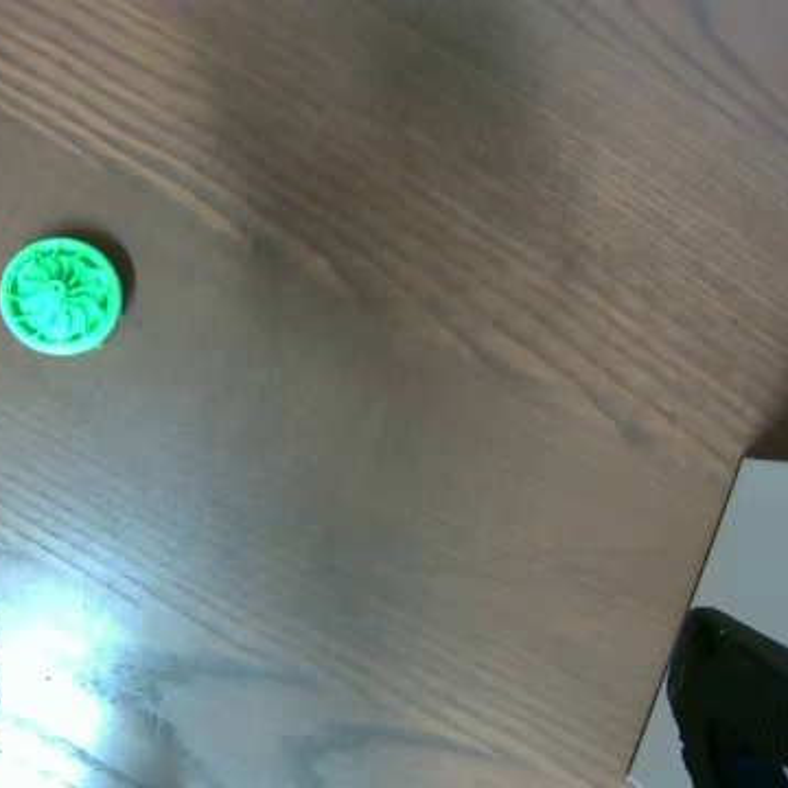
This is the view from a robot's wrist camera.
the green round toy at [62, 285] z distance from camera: 0.314m
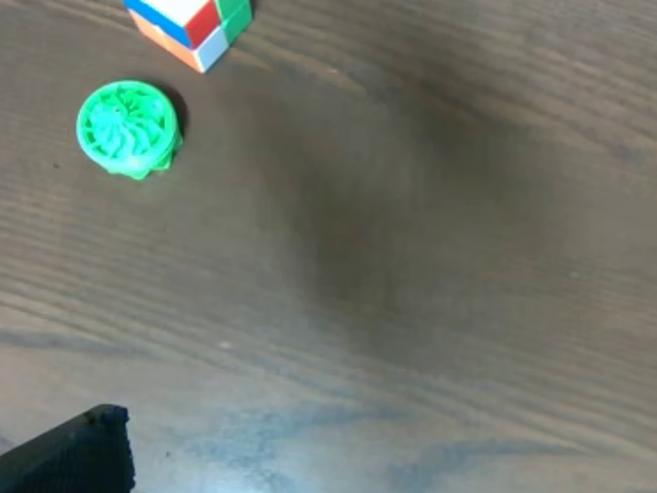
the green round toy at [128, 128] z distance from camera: 0.312m
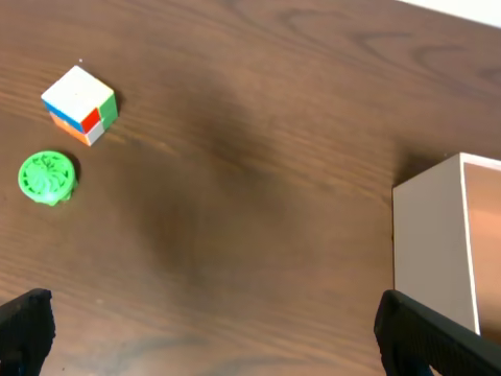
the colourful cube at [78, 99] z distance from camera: 0.333m
